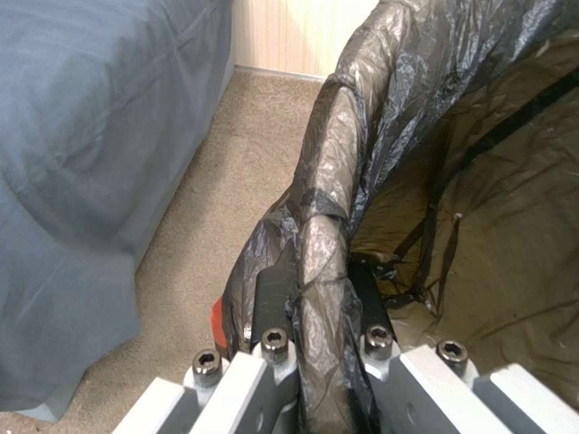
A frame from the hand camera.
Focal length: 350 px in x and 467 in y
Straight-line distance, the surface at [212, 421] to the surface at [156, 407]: sixteen millimetres.
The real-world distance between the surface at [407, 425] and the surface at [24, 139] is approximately three hundred seventy-six millimetres.
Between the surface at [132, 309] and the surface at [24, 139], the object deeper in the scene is the surface at [132, 309].
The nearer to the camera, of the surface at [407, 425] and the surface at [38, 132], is the surface at [407, 425].
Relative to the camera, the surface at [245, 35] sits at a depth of nine hundred seventy-two millimetres.
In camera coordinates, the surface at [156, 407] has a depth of seventy-nine millimetres.
